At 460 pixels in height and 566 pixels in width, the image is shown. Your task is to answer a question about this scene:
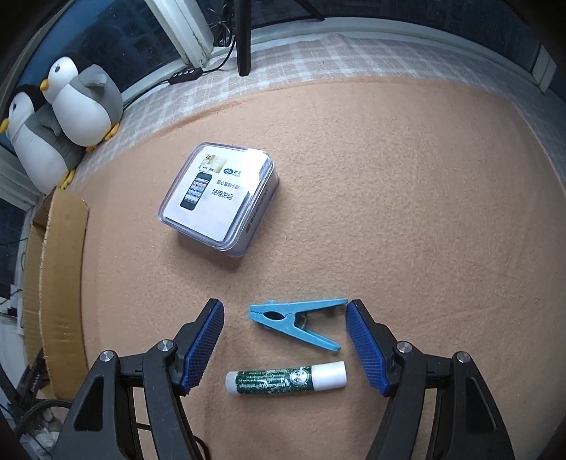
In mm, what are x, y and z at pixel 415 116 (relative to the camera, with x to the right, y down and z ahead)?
(119, -117, 146)

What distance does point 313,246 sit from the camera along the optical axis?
13.5 centimetres

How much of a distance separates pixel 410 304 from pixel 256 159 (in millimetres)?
132

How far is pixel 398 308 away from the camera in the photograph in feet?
0.375

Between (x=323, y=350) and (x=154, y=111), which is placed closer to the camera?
(x=323, y=350)

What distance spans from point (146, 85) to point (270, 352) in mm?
460

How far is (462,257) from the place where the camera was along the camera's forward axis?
0.111m

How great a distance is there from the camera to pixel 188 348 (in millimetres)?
73

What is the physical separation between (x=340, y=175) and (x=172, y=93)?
0.980 ft

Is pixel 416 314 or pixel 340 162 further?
pixel 340 162

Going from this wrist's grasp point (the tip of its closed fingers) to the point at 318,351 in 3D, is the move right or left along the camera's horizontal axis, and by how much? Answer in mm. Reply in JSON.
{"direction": "right", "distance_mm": 19}

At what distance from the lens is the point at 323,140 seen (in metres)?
0.155

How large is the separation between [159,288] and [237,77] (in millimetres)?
258

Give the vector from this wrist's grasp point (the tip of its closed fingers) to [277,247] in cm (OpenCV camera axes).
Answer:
(-0.5, -3.5, 1.0)

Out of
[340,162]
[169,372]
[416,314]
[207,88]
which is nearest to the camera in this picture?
[169,372]

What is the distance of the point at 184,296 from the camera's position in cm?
14.4

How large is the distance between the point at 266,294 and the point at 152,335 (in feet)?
0.338

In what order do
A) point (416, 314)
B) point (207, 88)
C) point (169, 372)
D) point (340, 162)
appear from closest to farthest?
point (169, 372) < point (416, 314) < point (340, 162) < point (207, 88)

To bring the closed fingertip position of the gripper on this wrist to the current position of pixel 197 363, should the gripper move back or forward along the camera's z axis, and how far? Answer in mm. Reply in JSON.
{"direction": "back", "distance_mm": 55}

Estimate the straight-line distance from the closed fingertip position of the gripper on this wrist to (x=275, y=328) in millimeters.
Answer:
19

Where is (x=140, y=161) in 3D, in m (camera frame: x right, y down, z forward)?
(-0.166, -0.097, 0.200)

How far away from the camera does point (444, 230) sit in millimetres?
119

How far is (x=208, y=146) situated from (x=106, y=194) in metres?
0.178

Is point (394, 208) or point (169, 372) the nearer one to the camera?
point (169, 372)

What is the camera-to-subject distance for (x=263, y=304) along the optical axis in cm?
12.1

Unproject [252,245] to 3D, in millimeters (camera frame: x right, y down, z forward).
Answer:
(-21, 0, 143)

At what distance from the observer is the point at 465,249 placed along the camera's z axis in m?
0.112
